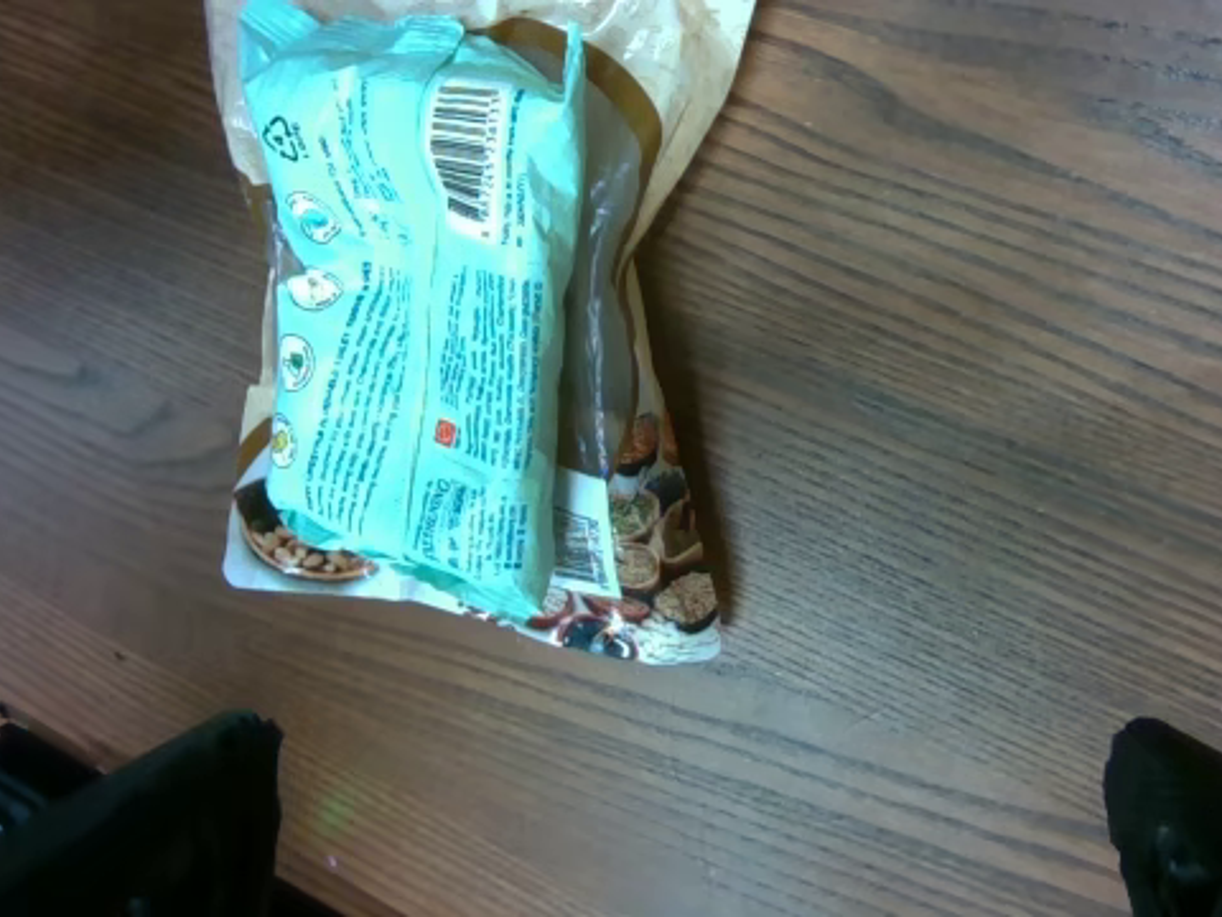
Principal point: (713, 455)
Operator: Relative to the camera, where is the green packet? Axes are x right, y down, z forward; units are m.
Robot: (-0.054, -0.060, 0.154)
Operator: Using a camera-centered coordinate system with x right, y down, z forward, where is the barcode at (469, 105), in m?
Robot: (-0.044, -0.064, 0.150)
